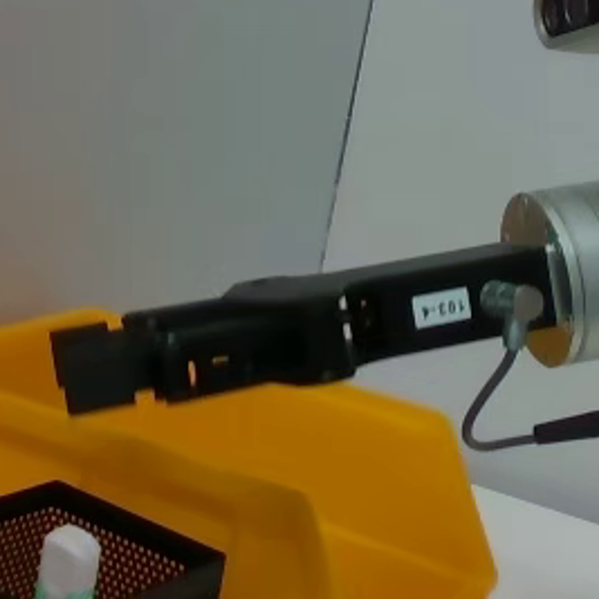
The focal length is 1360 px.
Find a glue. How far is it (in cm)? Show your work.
Pixel: (70, 566)
Edge pixels: (38, 568), (98, 576)
Span in pixels = √((98 − 38)² + (576 − 568)²) = 61 px
Actual span ≈ 1.6 cm
Depth = focal length × actual span ÷ span in pixels = 1360 × 1.6 ÷ 61 = 35.7 cm
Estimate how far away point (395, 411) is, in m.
0.579
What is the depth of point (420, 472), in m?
0.576
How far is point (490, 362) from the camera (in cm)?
89.1
